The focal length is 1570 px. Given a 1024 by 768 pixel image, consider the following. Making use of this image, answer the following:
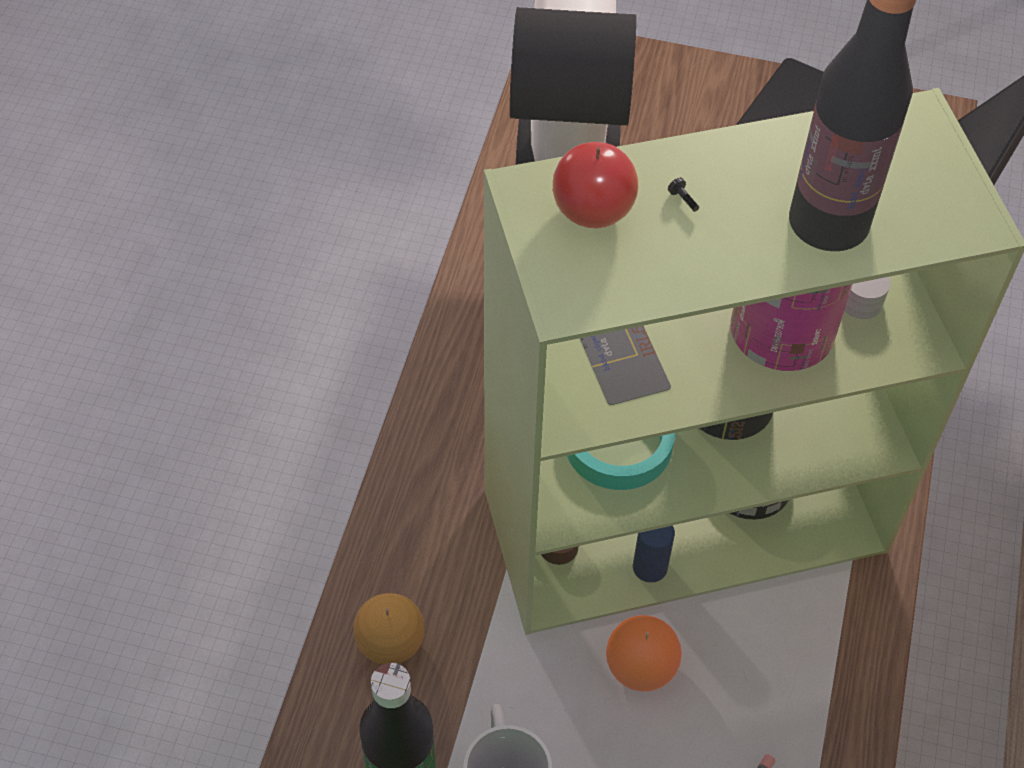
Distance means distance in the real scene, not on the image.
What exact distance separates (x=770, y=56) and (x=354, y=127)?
759mm

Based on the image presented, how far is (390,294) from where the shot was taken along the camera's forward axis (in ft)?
8.251

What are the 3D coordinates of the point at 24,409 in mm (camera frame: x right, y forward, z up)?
(-738, 2383, -39)

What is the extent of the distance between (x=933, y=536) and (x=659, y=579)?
90.9 centimetres

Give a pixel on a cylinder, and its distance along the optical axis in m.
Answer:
[653, 554], 1.459 m

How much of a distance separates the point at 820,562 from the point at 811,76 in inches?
25.71

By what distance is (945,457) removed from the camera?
2358 millimetres

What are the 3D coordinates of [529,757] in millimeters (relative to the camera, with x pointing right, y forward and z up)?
(15, 1346, -320)

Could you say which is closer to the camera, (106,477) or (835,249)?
(835,249)

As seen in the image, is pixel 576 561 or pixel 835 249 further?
pixel 576 561

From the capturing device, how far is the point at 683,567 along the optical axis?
4.976ft

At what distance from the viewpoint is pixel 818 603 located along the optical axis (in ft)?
4.931

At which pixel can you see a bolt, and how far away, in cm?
[680, 190], 115.6 cm

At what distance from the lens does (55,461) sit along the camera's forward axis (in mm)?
2332

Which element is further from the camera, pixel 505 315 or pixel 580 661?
pixel 580 661

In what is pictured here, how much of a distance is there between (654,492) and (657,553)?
3.81 inches

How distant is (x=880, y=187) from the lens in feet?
3.595

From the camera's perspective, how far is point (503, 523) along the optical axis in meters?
1.475

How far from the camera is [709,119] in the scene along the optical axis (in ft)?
6.095
